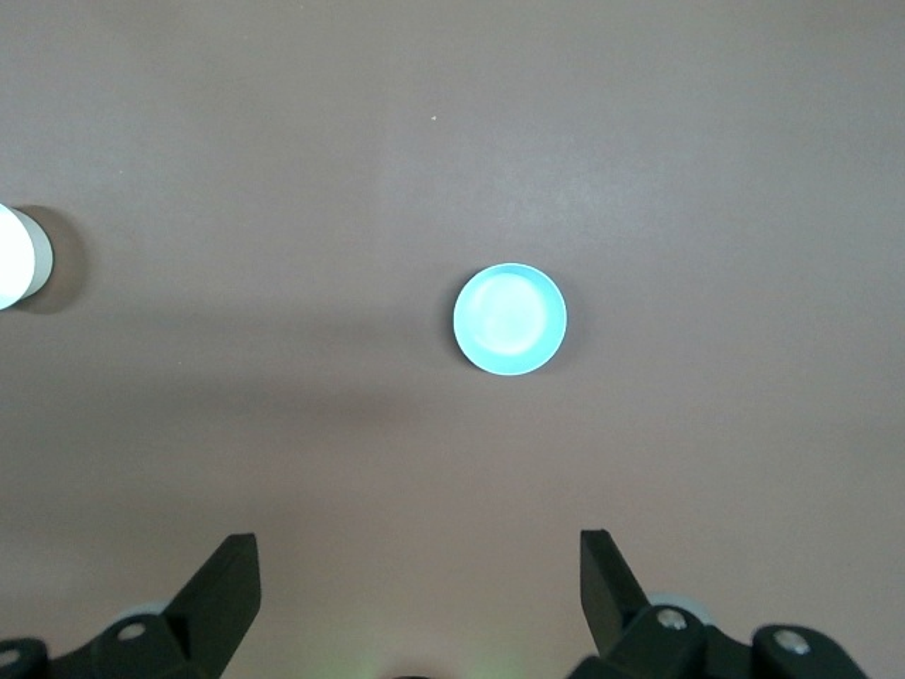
the blue bowl how wide
12.0 cm
Distance of the blue bowl from the lens?
60.9 cm
